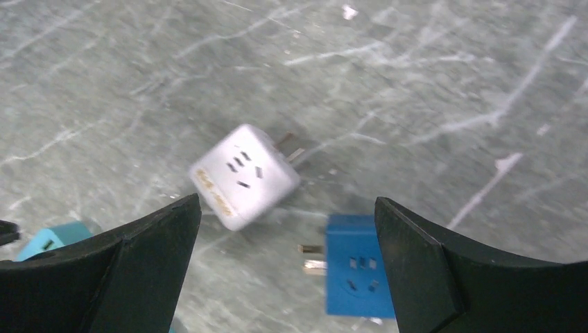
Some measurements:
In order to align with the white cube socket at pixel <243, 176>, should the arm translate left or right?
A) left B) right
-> A) left
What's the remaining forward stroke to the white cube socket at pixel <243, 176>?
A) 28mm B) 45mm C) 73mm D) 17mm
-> B) 45mm
